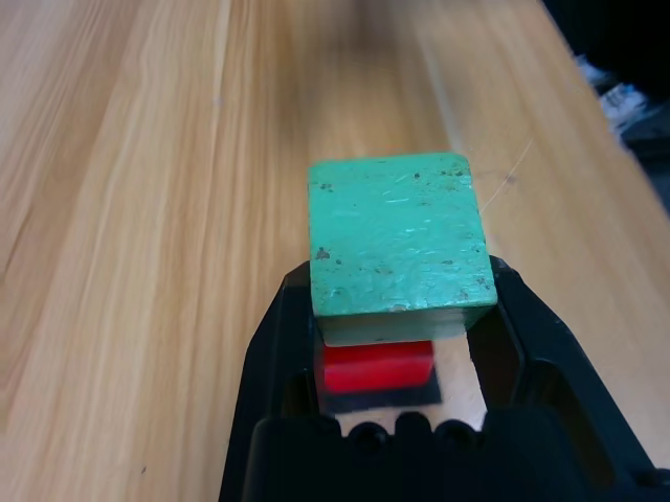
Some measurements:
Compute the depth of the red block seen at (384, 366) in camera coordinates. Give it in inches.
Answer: 5.4 in
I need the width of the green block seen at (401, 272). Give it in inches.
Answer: 1.5 in
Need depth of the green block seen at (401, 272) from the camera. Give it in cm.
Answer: 8.9 cm
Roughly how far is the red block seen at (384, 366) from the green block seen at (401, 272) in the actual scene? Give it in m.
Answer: 0.059 m
